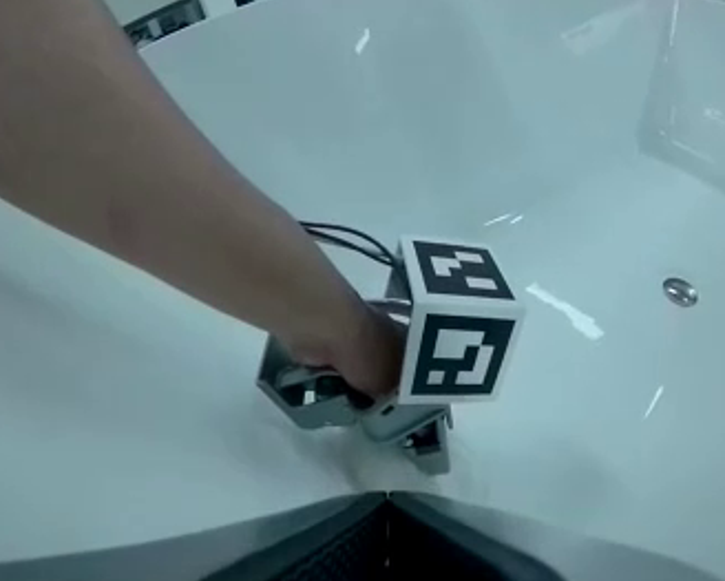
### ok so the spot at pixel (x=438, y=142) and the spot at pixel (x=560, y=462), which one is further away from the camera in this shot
spot at pixel (x=438, y=142)

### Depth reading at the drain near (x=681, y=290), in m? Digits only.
0.418

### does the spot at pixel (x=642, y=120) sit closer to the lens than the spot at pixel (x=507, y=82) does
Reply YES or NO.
NO

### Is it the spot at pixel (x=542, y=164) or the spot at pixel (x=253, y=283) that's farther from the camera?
spot at pixel (x=542, y=164)

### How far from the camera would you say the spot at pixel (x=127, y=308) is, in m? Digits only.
0.434

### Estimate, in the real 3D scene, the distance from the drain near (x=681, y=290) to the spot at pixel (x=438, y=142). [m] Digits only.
0.476

